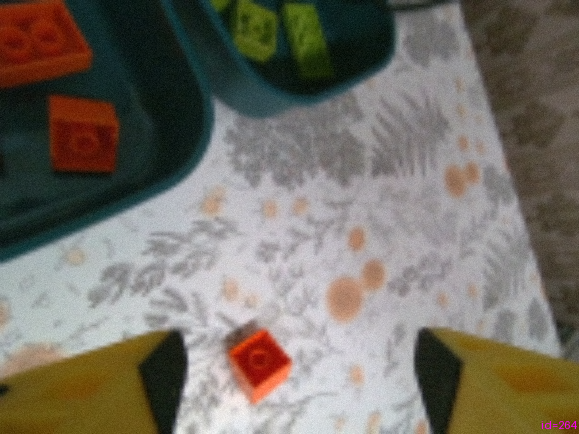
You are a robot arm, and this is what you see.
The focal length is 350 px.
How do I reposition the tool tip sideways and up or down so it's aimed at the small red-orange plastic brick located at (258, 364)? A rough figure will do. 0.03 metres to the left, 0.12 metres down
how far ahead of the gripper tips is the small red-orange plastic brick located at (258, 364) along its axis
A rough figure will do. 0.10 metres
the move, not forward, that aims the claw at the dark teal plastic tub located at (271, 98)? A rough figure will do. 0.02 metres to the left, 0.04 metres up
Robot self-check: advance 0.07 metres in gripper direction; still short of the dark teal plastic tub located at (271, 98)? yes
